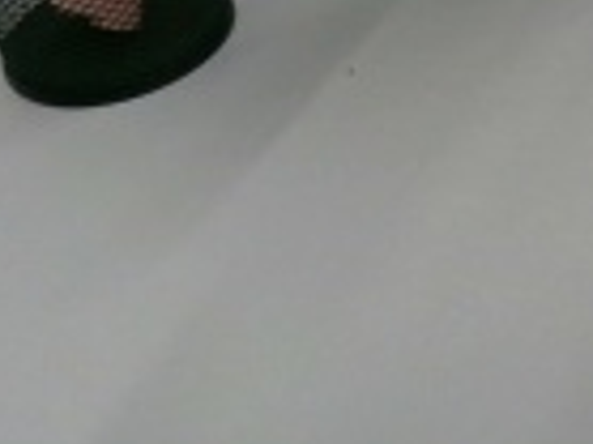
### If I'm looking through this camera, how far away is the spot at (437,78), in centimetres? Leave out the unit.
27.2

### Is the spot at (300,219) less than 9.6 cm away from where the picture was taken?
No.

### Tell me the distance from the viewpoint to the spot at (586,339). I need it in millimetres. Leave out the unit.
193

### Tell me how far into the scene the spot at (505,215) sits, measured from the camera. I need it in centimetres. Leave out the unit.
22.5

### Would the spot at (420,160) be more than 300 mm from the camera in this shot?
No.

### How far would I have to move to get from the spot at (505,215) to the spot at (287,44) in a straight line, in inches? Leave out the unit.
4.2

